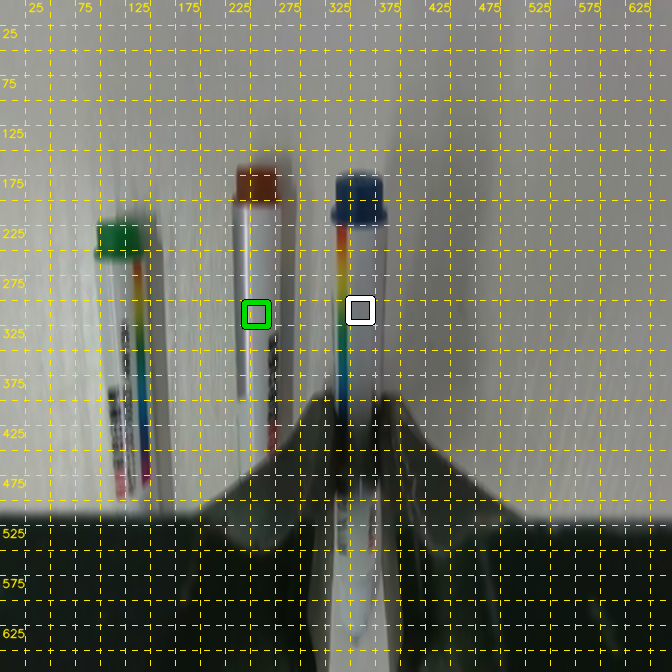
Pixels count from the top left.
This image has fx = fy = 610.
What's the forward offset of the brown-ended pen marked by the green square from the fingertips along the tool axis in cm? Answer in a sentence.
The brown-ended pen marked by the green square is 1.1cm ahead.
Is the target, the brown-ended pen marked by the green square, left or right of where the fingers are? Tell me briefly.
Confirmed: left.
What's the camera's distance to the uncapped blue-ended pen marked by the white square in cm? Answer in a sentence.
It's roughly 12.3cm from the lens.
